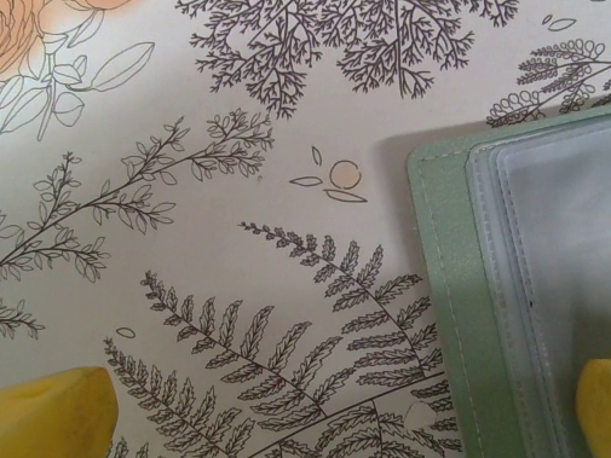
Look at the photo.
* **the spot at (0, 22) camera depth:** 138 millimeters.
* **the spot at (62, 338) camera distance:** 127 millimeters.
* **camera-to-spot at (361, 41) distance:** 115 millimeters.
